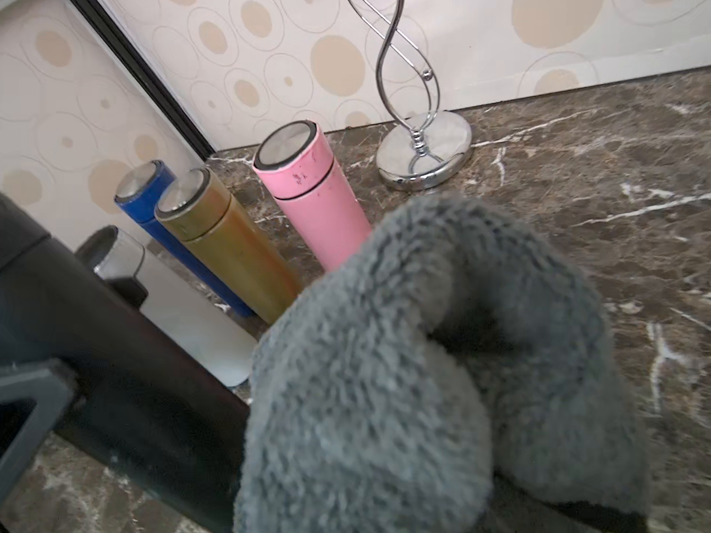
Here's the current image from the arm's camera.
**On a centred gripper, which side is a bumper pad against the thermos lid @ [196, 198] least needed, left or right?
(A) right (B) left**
A

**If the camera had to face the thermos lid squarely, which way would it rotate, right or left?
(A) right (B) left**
B

